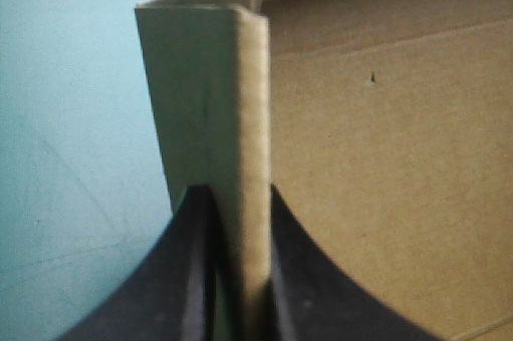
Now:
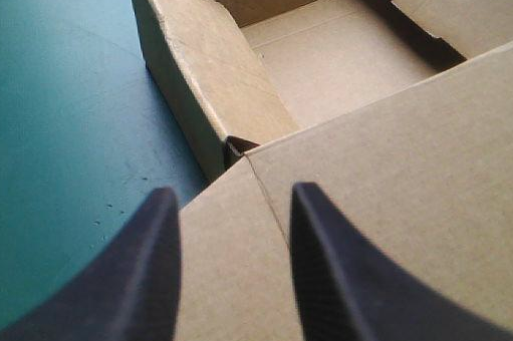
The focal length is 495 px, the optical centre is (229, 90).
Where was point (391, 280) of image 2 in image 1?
on the gripper
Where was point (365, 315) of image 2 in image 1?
on the gripper
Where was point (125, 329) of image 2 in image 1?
on the gripper
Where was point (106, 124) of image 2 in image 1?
[20, 324]
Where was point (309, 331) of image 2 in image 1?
on the gripper
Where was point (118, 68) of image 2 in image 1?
[56, 220]
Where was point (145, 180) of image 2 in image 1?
out of view
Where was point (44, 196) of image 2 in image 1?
out of view
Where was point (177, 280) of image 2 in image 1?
on the gripper
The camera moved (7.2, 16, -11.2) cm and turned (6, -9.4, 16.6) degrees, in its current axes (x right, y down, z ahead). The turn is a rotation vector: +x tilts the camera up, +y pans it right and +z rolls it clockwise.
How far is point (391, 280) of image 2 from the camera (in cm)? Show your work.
Match in image 1: it moves with the camera, so can't triangulate
Estimated depth ~ 7.6 cm
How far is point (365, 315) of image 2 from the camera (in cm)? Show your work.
Match in image 1: it moves with the camera, so can't triangulate
Estimated depth ~ 6.6 cm
